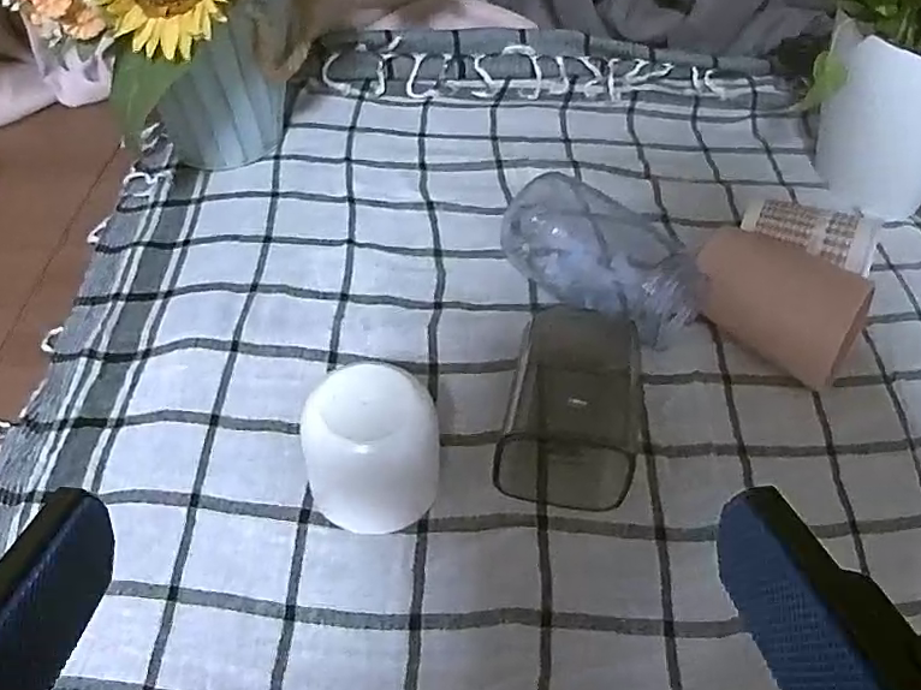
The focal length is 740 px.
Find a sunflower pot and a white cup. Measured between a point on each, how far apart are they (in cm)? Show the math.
Sunflower pot: pixel (226, 105), depth: about 54.9 cm
White cup: pixel (373, 414), depth: about 32.9 cm
Gap in the image plane: about 23.4 cm
Depth gap = 54.9 - 32.9 = 22.0 cm
Distance = sqrt(gap in the image plane^2 + depth gap^2) = sqrt(23.4^2 + 22.0^2) = 32.1 cm
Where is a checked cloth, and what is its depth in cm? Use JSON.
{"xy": [493, 685], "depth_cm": 29.2}
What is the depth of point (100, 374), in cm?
42.8
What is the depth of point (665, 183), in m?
0.569
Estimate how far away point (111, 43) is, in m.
0.475
